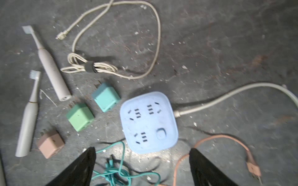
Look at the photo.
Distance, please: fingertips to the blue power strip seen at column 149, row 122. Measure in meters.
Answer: 0.094 m
